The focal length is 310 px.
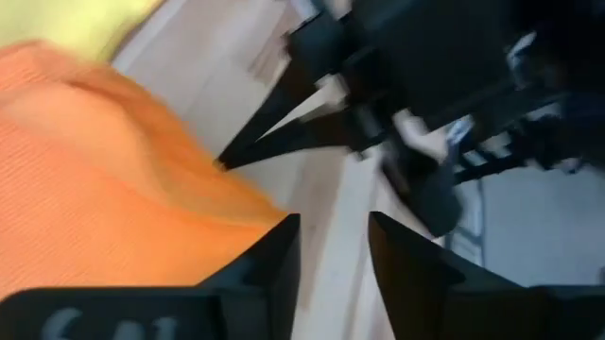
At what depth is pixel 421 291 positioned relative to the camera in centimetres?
6.7

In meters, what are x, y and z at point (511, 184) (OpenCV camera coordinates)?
(1.562, 0.088, 2.293)

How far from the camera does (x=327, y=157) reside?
269 mm

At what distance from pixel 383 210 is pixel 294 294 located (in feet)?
0.704

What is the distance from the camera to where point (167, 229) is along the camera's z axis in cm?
17.2

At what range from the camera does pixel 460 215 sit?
0.159 m

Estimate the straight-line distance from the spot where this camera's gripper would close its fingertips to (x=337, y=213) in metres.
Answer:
0.146

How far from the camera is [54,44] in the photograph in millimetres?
175

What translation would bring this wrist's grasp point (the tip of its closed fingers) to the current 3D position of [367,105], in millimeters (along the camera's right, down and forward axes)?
(20, -52, 39)

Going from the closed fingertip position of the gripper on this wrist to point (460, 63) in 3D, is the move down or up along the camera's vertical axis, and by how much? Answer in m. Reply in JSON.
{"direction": "up", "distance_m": 0.054}

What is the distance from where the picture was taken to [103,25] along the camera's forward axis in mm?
194

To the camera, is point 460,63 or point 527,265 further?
point 527,265

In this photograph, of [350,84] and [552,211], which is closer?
[350,84]

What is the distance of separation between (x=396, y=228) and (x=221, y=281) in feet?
0.173

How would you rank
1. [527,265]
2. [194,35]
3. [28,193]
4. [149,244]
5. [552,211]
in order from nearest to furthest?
[28,193], [149,244], [194,35], [527,265], [552,211]

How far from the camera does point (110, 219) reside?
154mm

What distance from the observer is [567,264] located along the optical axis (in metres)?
2.293

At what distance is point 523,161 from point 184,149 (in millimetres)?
570

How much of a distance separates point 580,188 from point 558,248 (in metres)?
1.016

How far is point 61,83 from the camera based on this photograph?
0.152 metres

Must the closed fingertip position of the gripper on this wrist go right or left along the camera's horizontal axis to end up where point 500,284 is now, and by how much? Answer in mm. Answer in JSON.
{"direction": "right", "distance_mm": 27}

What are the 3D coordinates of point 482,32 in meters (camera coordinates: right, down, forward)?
(0.053, -0.042, 0.090)

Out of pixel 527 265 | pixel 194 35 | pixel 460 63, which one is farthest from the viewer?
pixel 527 265

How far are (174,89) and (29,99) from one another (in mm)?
81

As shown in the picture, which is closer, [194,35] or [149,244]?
[149,244]

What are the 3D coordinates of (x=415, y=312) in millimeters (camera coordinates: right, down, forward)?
(26, 32, 71)

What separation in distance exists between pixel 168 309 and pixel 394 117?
0.466 feet
